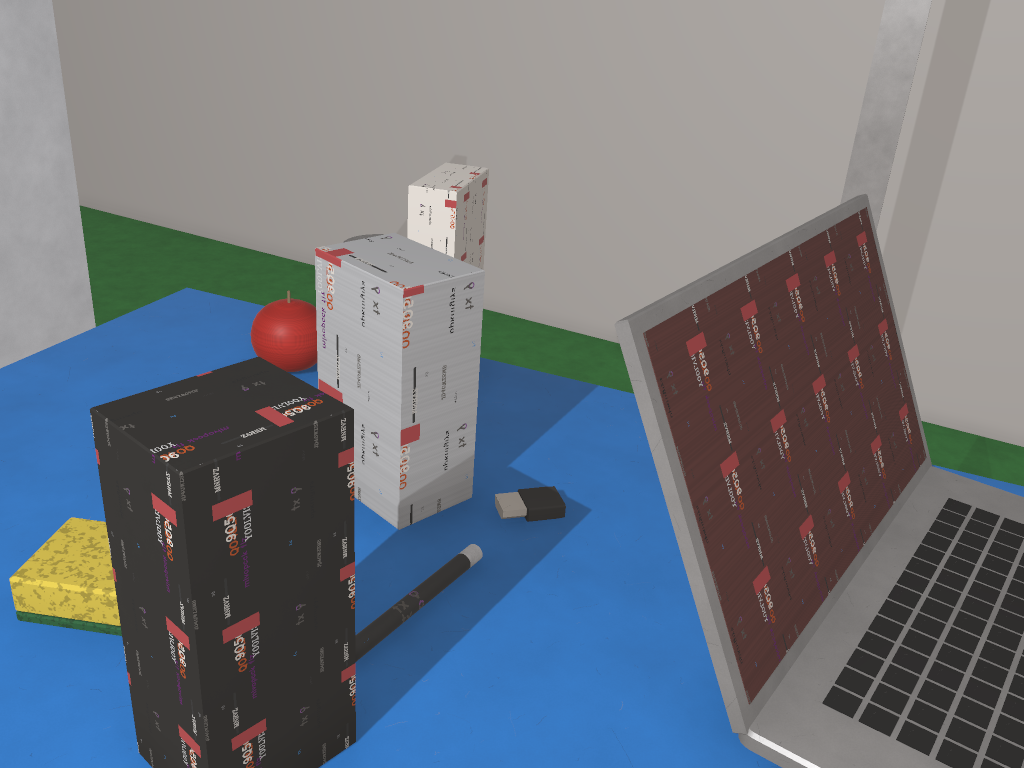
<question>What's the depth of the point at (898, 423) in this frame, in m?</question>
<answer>0.688</answer>
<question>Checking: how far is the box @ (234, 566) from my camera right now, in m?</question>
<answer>0.365</answer>
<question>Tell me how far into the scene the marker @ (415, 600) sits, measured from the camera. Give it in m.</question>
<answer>0.549</answer>
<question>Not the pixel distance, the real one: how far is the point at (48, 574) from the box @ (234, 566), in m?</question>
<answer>0.214</answer>
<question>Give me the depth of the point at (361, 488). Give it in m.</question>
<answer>0.649</answer>
